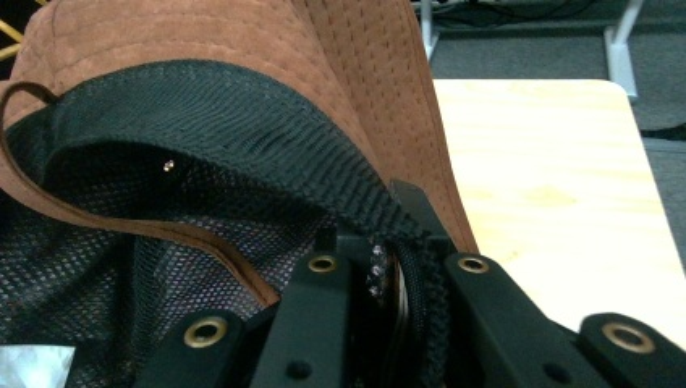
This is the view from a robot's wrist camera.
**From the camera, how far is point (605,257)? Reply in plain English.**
10.4 inches from the camera.

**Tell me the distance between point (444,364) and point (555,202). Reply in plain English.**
I'd say 11.6 inches.

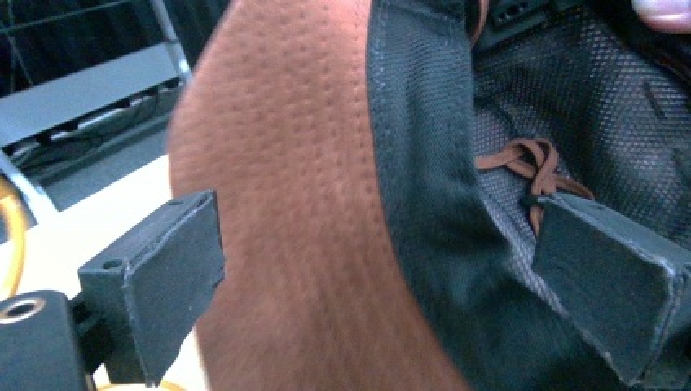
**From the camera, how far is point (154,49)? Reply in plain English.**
58.7 inches from the camera.

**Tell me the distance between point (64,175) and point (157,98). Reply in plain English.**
I'd say 24.6 inches.

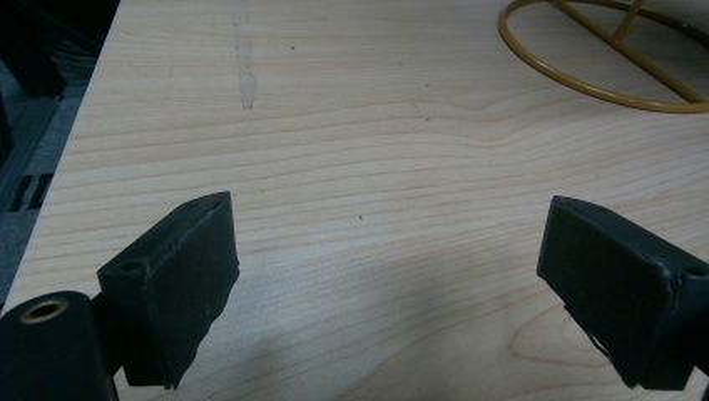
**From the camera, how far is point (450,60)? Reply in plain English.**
8.9 inches from the camera.

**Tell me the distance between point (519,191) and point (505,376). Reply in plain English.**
I'd say 3.1 inches.

